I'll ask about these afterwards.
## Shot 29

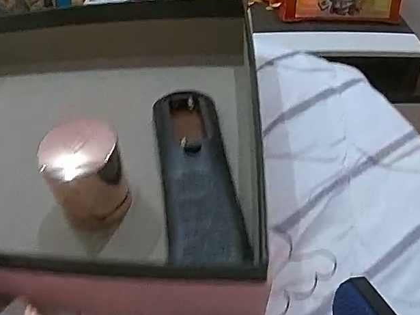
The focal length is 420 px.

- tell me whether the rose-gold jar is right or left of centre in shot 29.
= left
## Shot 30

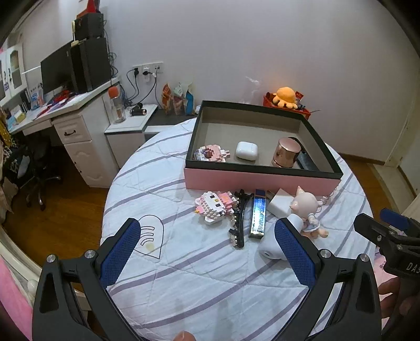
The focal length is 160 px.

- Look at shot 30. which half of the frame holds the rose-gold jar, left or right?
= right
